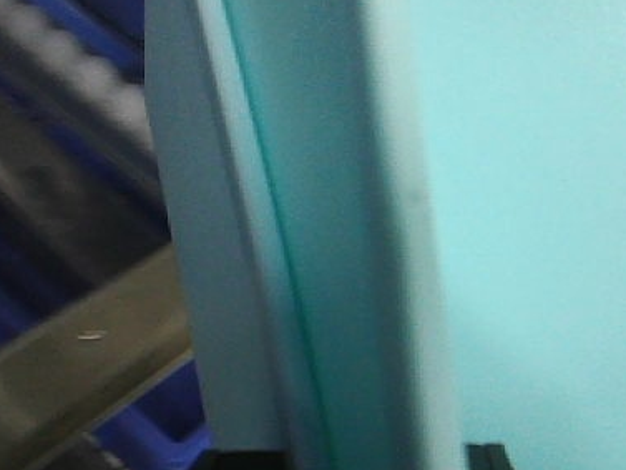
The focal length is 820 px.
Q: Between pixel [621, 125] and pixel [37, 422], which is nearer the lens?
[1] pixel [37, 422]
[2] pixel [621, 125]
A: 2
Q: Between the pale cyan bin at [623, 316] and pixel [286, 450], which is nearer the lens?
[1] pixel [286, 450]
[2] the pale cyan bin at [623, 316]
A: 1
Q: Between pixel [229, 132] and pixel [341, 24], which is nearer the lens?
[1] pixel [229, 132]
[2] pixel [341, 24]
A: 2
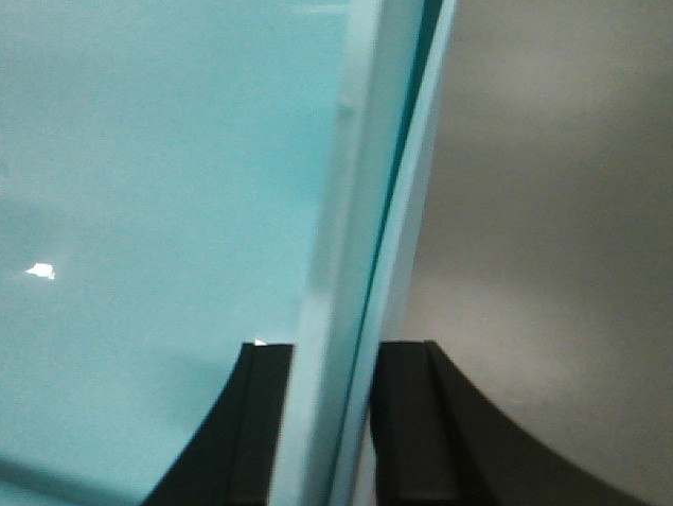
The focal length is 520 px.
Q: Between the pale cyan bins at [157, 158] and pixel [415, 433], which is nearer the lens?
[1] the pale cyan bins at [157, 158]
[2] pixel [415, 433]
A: 2
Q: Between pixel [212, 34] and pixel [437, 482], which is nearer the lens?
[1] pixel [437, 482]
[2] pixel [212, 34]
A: 1
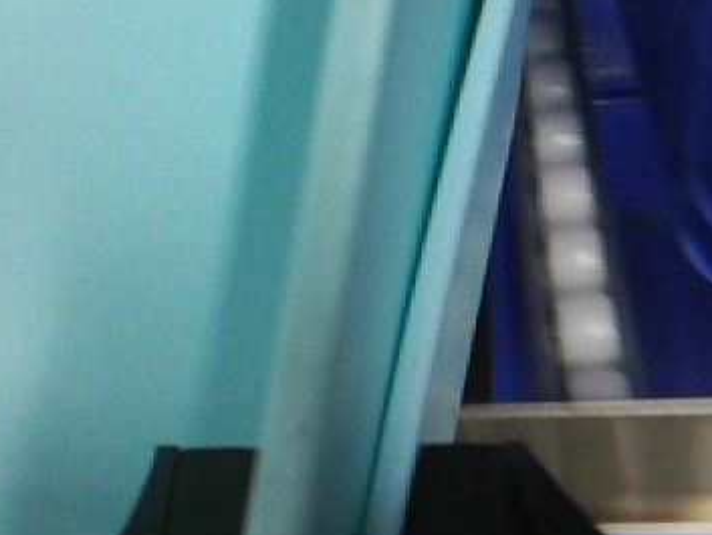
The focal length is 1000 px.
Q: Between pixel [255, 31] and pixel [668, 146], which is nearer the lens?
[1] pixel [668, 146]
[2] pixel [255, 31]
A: 2
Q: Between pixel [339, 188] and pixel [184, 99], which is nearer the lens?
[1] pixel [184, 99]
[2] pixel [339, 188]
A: 2
